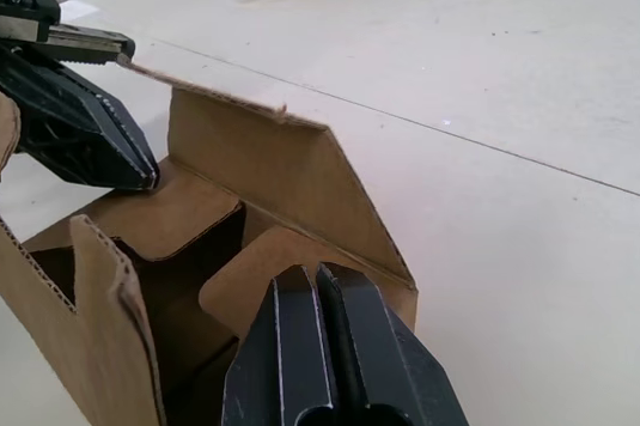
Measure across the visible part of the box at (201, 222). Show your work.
True size ≈ 8.3 cm
Opposite edges: (34, 340), (331, 132)
Size in the image = sqrt((331 - 34)^2 + (340 - 132)^2) = 363 px
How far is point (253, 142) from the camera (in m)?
0.126
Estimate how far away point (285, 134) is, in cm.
11.5
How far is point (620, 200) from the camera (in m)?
0.194
